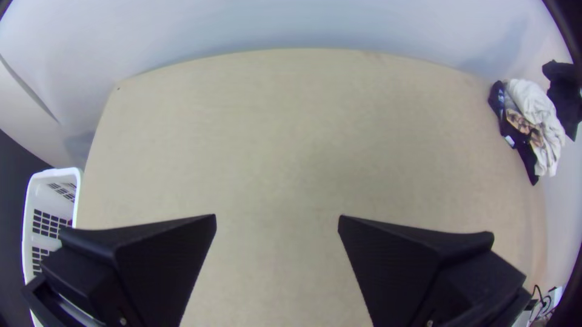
I'd like to know how much farther the point at (269, 88) is than the point at (387, 207) from where the camera is.
a) 8.1cm b) 16.3cm c) 4.1cm
Answer: a) 8.1cm
In this picture, how far from the camera is the point at (210, 310)?
a) 14.3cm b) 10.1cm c) 20.4cm
Answer: c) 20.4cm
Would you say the point at (233, 13) lies more than 20cm from where the camera is?
a) No b) Yes
Answer: b) Yes
Which one is closer to the lens, the point at (354, 69) or the point at (134, 174), in this image?
a) the point at (354, 69) b) the point at (134, 174)
Answer: b) the point at (134, 174)
